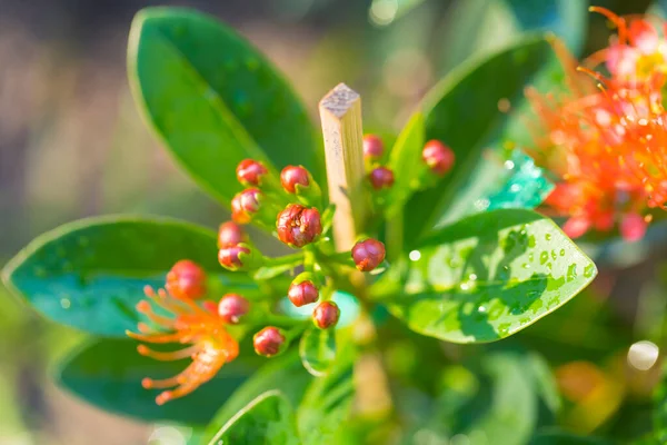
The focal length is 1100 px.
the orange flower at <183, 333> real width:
24 mm
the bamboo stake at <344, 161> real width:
7 mm
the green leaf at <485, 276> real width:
27 mm
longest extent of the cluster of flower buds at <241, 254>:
71 mm
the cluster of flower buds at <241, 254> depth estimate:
235 mm
